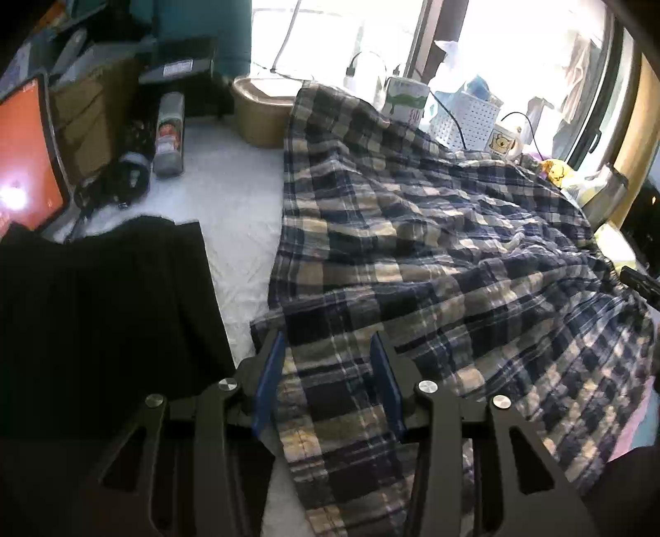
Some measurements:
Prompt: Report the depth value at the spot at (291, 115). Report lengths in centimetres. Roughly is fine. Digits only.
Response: 22

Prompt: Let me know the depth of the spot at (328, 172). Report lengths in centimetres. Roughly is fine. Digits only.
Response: 21

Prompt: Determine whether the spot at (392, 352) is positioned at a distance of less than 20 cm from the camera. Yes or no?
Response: yes

